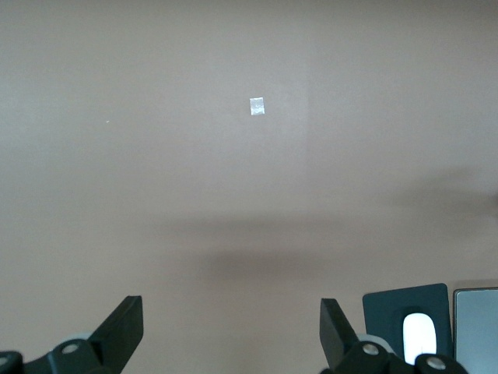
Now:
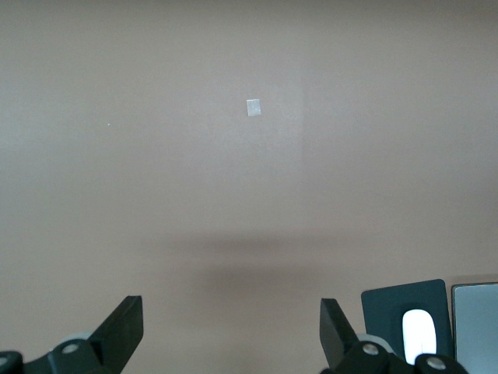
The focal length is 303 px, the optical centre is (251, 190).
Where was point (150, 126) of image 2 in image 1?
[150, 124]
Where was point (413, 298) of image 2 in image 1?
[415, 301]
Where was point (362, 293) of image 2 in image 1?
[364, 295]
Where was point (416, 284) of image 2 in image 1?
[418, 287]
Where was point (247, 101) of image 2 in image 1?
[251, 100]
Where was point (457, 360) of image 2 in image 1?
[456, 360]
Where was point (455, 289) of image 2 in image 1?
[457, 293]
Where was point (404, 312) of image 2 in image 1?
[405, 315]
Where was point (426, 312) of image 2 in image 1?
[427, 316]
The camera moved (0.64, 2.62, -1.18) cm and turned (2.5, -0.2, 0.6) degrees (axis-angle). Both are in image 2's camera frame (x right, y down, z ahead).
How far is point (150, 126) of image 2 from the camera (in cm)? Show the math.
Match in image 1: (150, 124)
Lens distortion: small
Without the rotation = (150, 124) rotated by (-2.5, 0.2, -0.6) degrees = (151, 139)
Disparity in y = 139 - 126 = 13 px
Pixels from centre = 139 - 190 = -51 px
Depth = (focal length * move down - pixels from centre * move ahead) / disparity = (303 * 2.62 - (-51) * (-1.18)) / 13 = (793.86 - 60.18) / 13 = 733.68 / 13 = 56.4 cm
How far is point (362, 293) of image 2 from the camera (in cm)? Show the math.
Match in image 1: (364, 295)
Lens distortion: small
Without the rotation = (364, 295) rotated by (-2.5, 0.2, -0.6) degrees = (368, 309)
Disparity in y = 309 - 293 = 16 px
Pixels from centre = 309 - 190 = 119 px
Depth = (focal length * move down - pixels from centre * move ahead) / disparity = (303 * 2.62 - 119 * (-1.18)) / 16 = (793.86 - (-140.42)) / 16 = 934.28 / 16 = 58.4 cm
